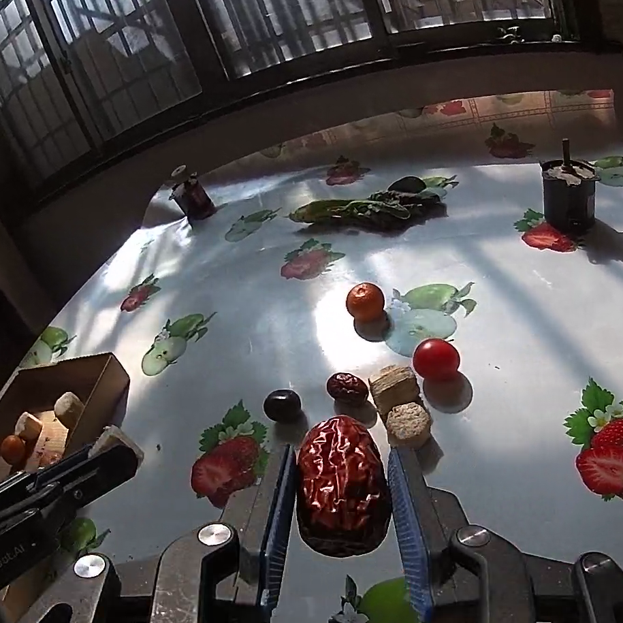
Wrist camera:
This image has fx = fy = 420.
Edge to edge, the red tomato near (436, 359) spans 3.3 cm.
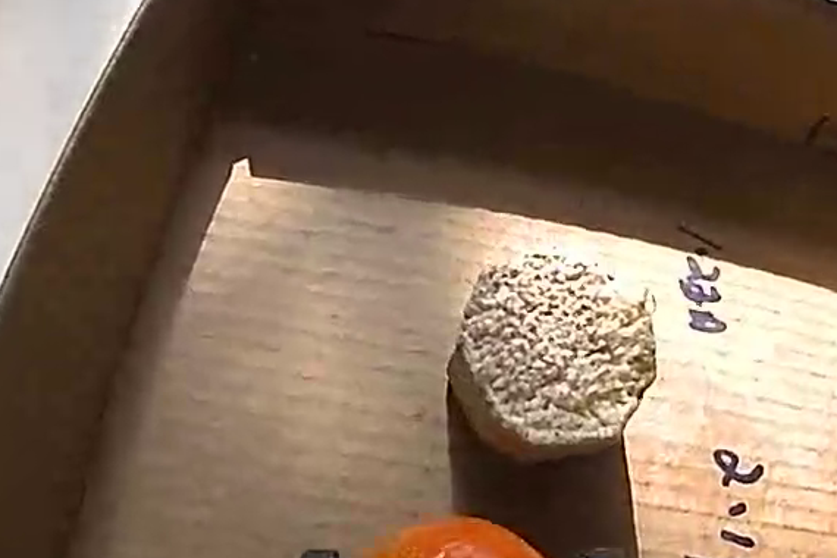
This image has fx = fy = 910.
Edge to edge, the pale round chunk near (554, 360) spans 2.9 cm.
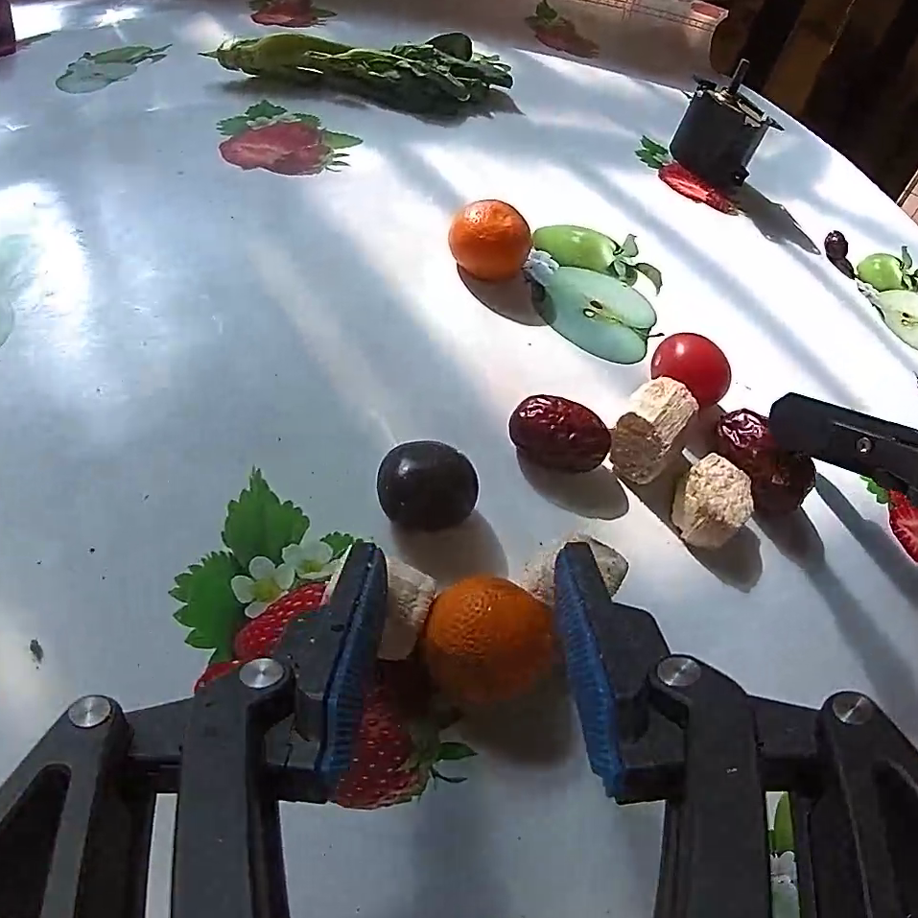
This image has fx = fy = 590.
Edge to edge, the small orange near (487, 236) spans 3.3 cm.
